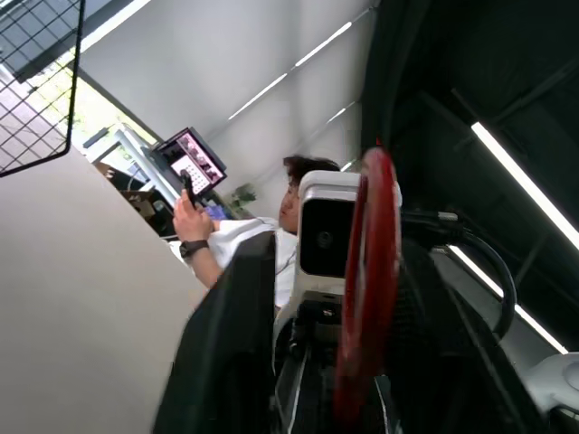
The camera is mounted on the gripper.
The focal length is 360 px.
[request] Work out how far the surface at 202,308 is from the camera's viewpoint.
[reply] It's 0.070 m away.
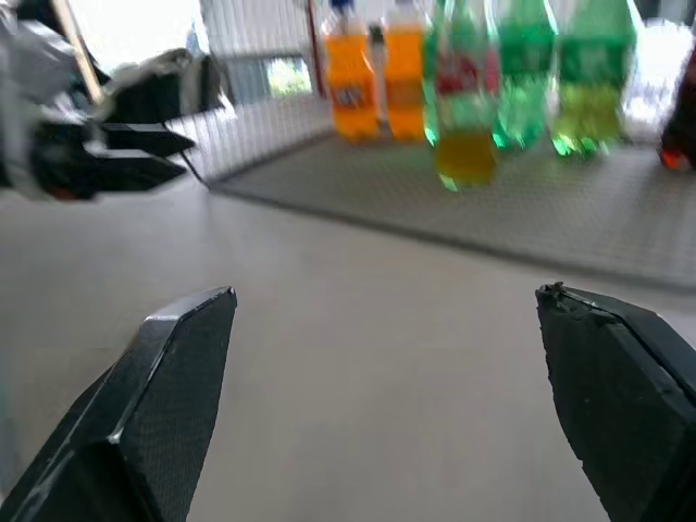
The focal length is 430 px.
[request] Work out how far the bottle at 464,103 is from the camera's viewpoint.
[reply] It's 0.368 m away.
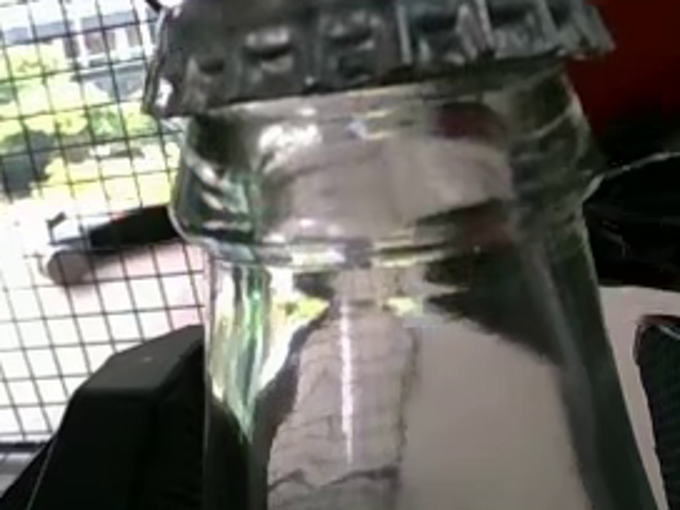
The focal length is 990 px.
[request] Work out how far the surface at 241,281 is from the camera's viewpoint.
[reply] It's 0.077 m away.
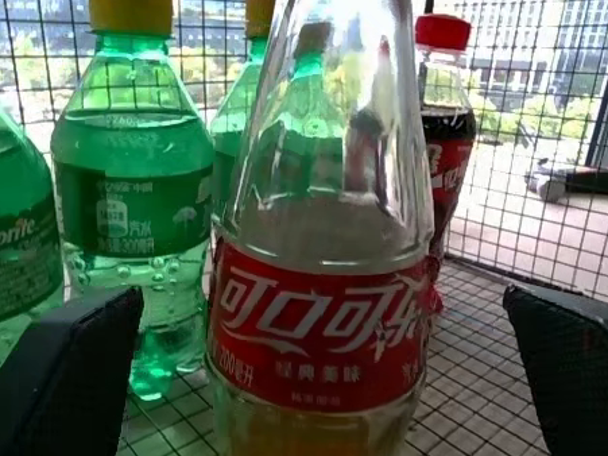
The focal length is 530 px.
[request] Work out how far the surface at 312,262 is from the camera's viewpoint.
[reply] It's 0.104 m away.
